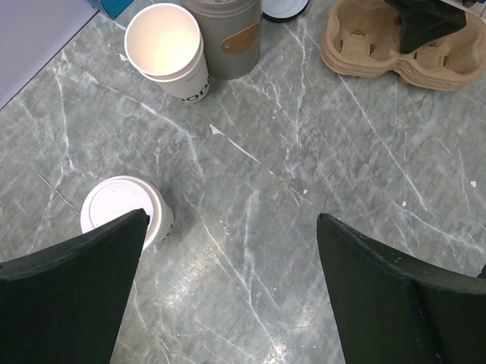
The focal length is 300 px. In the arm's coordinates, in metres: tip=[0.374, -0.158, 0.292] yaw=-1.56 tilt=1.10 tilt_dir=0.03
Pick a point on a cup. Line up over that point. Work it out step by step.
Cup: pixel (164, 45)
Where the gripper would land: (246, 240)
Offset right in the picture: about -0.092 m
Offset up in the picture: about 0.216 m
Picture right, in the arm's axes = (cos(yaw), sin(yaw)) = (cos(-1.56), sin(-1.56)) = (0.011, -1.000)
Picture up, in the arm's axes = (-sin(yaw), cos(yaw)) = (1.000, 0.011)
Move = offset right * picture right + offset up * picture up = -0.092 * (0.011, -1.000) + 0.216 * (1.000, 0.011) = (0.215, 0.094) m
New position = tip + move = (0.374, -0.158) + (0.215, 0.094) = (0.589, -0.064) m
Length of the move = sqrt(0.215^2 + 0.094^2) = 0.235 m
Lined up to begin with (within 0.02 m)? 0.235 >= 0.02, so no
